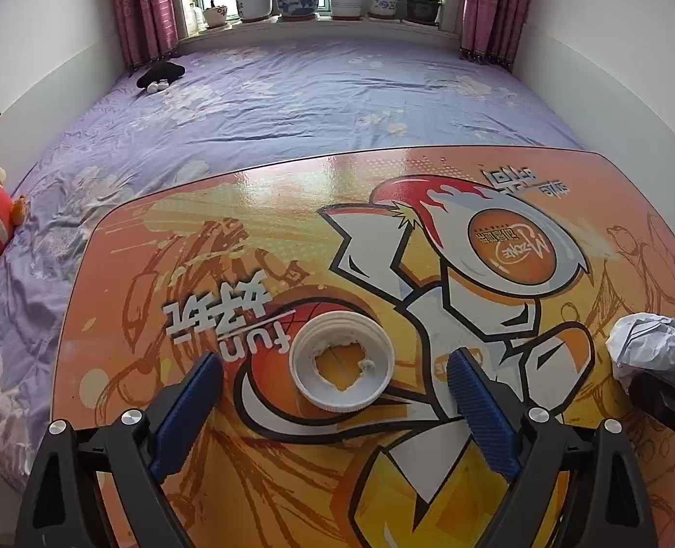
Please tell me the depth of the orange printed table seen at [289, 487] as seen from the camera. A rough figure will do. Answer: I'd say 9 cm.
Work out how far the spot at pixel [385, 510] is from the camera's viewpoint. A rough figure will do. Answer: About 8 cm.
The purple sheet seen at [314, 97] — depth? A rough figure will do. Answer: About 82 cm from the camera.
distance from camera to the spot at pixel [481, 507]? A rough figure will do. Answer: 8 cm, roughly.
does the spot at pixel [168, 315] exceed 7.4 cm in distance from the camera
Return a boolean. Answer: true
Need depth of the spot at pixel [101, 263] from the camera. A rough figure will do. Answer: 15 cm or so.
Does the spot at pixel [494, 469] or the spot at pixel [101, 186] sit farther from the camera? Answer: My answer is the spot at pixel [101, 186].
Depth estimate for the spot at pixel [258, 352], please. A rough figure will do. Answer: Roughly 12 cm.
